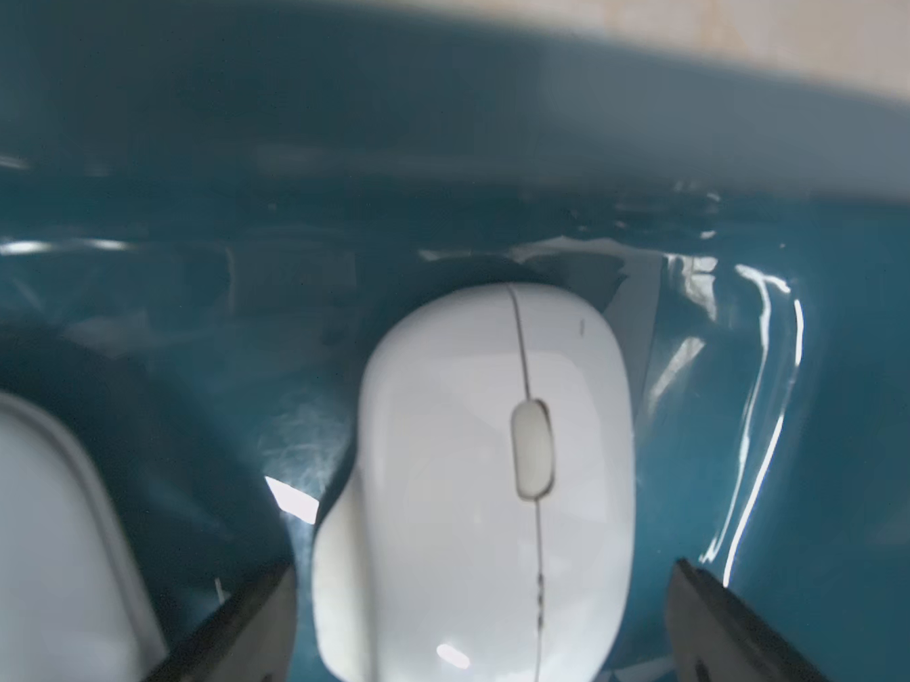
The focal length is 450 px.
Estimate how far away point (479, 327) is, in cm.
7.9
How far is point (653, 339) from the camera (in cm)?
11.0
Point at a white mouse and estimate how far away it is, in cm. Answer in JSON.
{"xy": [472, 550], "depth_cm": 7.6}
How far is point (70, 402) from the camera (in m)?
0.07
